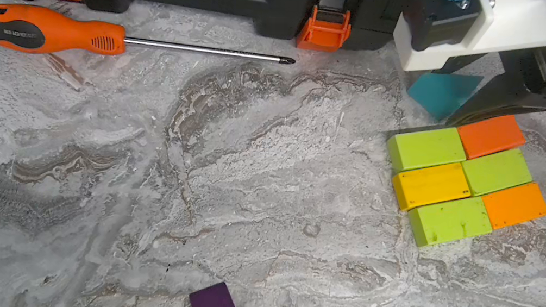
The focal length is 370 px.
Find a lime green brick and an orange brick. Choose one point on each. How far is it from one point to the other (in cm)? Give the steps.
Lime green brick: pixel (454, 220), depth ≈ 29.9 cm
Orange brick: pixel (515, 204), depth ≈ 31.0 cm
Difference across the image ≈ 6.0 cm
Depth difference = 31.0 - 29.9 = 1.1 cm
Straight-line distance = sqrt(difference across the image^2 + depth difference^2) = sqrt(6.0^2 + 1.1^2) = 6.1 cm
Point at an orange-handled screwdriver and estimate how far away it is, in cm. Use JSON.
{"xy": [26, 27], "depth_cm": 28.6}
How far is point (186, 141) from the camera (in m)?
0.306
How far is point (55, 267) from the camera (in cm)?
27.0
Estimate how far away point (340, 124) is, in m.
0.327
